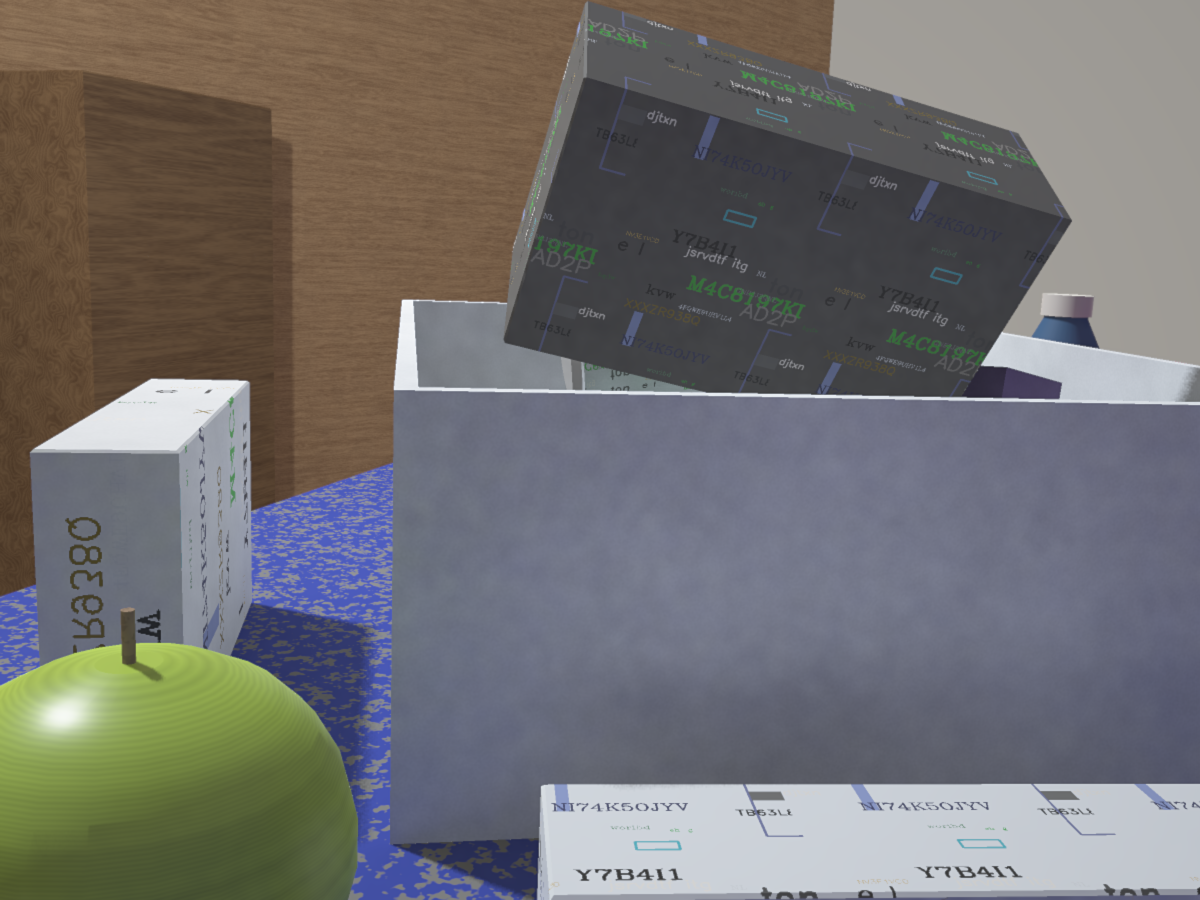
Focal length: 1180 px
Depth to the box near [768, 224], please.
39.7 cm
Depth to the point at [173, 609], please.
33.9 cm
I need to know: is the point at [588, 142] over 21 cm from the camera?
yes
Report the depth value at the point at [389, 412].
419.6 cm
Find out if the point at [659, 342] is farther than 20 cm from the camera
yes
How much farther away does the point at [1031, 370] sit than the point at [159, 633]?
21.9 cm
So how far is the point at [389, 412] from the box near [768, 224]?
388.3 cm
